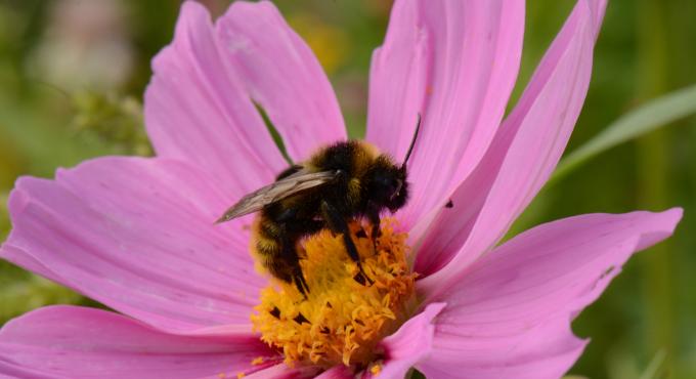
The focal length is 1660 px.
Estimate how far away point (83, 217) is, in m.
0.158
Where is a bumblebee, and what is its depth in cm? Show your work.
Location: (323, 204)
Opposite edges: (254, 245), (420, 124)
Span in pixels = √((420 - 254)² + (245 - 124)²) = 205 px
Real span ≈ 1.8 cm
Depth = focal length × real span / span in pixels = 1660 × 1.8 / 205 = 14.6 cm
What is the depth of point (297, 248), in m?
0.150
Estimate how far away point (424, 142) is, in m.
0.152
